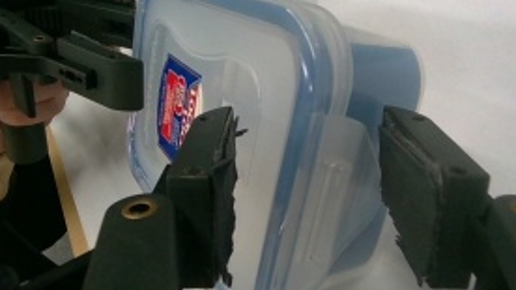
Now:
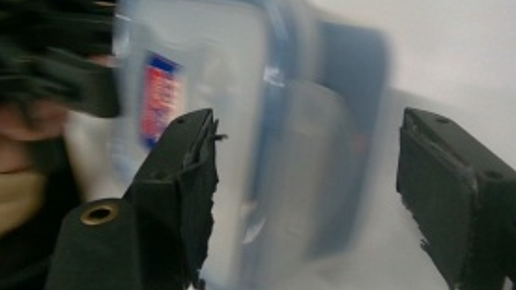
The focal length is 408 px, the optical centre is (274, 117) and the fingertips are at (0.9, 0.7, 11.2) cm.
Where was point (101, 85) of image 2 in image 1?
[128, 76]
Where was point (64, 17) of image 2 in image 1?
[80, 3]
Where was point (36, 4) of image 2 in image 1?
out of view
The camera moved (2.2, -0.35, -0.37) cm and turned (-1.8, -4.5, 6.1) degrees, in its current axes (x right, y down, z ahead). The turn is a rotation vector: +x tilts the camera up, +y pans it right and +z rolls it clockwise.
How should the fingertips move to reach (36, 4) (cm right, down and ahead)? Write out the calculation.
Match in image 1: out of view, so can't triangulate
Depth by eye ≈ 24.4 cm
Right of the camera ≈ -14.4 cm
Down from the camera ≈ -6.8 cm
Offset = (right, down, depth) − fingertips = (-14.4, -6.8, 24.4) − (0.9, 0.7, 11.2) = (-15.3, -7.5, 13.2) cm
Between the fingers? no
